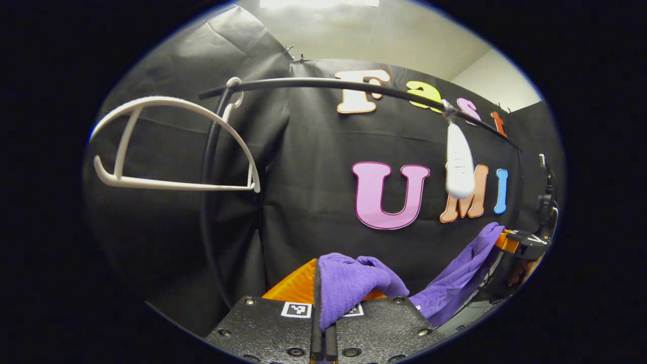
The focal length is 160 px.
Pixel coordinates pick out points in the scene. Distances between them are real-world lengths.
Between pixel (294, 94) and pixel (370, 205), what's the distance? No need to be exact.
624 millimeters
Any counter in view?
No
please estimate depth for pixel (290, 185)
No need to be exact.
577 millimeters
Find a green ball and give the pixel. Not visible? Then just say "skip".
skip
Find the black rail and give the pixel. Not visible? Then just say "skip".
(313, 83)
